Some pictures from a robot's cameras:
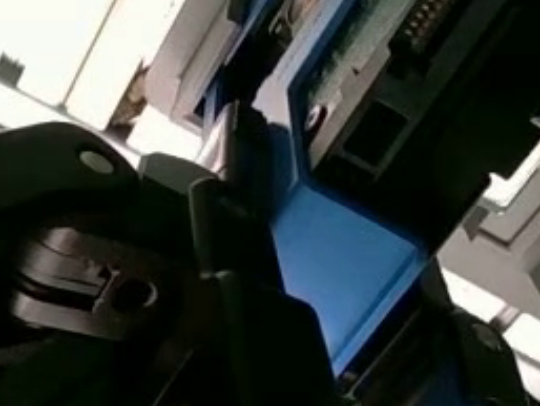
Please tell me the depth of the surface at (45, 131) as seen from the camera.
11.1 cm
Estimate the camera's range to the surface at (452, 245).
28.9 cm
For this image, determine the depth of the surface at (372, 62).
12.5 cm
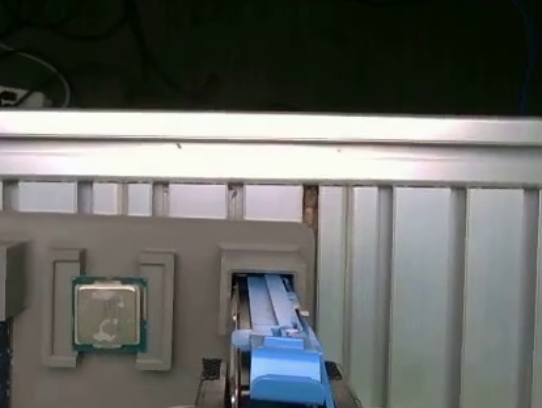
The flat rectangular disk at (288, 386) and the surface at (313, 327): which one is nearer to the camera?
the flat rectangular disk at (288, 386)
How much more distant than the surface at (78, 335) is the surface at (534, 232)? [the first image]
17.6 cm
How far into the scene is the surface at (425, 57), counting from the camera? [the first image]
11.9 cm
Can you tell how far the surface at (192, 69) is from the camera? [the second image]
108.7 cm
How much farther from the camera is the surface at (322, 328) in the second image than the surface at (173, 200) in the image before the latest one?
16.5 cm
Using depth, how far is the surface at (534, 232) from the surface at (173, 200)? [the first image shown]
19.2 cm
